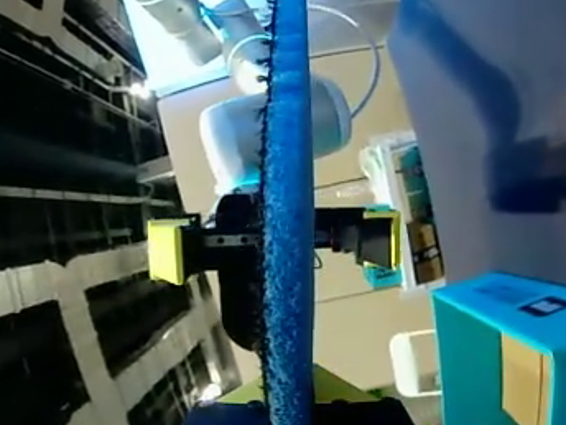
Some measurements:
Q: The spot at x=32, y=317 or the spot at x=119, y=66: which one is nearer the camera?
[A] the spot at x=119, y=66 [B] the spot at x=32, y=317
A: B
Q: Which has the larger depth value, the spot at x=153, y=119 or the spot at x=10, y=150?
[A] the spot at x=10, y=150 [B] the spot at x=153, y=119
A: B
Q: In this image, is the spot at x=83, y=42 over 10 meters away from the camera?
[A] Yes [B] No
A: B
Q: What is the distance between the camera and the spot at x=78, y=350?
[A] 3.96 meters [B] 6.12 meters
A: A
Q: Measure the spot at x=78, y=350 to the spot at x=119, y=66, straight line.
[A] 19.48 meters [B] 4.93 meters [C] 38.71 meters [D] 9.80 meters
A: B
